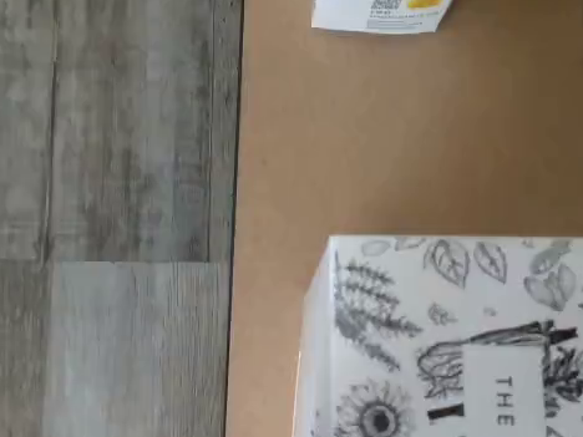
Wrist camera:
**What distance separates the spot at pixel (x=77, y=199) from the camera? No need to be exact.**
40 centimetres

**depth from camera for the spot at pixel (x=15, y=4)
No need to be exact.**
42 centimetres

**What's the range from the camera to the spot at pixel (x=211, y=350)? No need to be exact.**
39 centimetres

